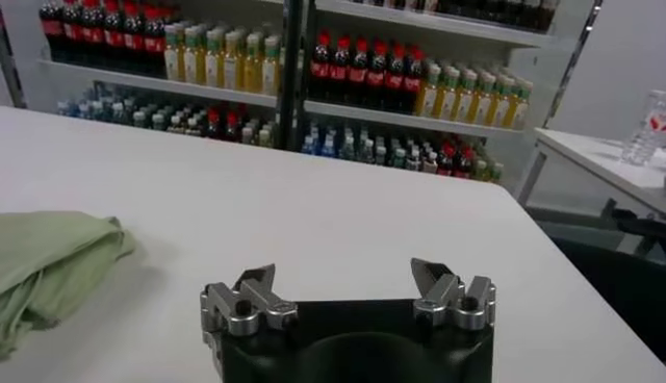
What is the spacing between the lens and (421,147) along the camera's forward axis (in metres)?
1.58

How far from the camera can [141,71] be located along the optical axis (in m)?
1.33

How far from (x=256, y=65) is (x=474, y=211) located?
106.4 cm

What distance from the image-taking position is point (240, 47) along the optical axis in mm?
1323

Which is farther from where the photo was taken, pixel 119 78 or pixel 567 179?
pixel 567 179

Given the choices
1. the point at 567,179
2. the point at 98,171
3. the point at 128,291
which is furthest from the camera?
the point at 567,179

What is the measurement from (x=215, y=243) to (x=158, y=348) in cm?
14.5

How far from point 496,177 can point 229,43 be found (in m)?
1.22

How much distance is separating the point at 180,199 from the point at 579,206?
8.406ft

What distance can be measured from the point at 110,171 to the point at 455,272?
0.51 m

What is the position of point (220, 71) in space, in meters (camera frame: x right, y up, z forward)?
(-0.451, 0.479, 1.326)

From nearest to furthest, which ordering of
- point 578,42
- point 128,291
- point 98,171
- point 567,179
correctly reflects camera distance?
point 128,291 < point 98,171 < point 578,42 < point 567,179

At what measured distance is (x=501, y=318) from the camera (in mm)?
365

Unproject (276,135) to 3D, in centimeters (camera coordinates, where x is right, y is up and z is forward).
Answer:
(-23.4, 23.0, 133.4)

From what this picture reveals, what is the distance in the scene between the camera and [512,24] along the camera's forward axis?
1286 millimetres

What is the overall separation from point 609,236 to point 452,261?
247.6 centimetres

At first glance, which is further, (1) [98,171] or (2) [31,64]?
(2) [31,64]

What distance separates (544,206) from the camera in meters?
2.27

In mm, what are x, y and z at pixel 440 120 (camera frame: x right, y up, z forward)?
(421, 304, 1395)

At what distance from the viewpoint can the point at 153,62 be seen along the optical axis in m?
1.33

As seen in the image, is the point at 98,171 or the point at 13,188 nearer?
the point at 13,188

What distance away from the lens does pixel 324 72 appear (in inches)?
52.13

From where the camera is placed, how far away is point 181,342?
288 millimetres
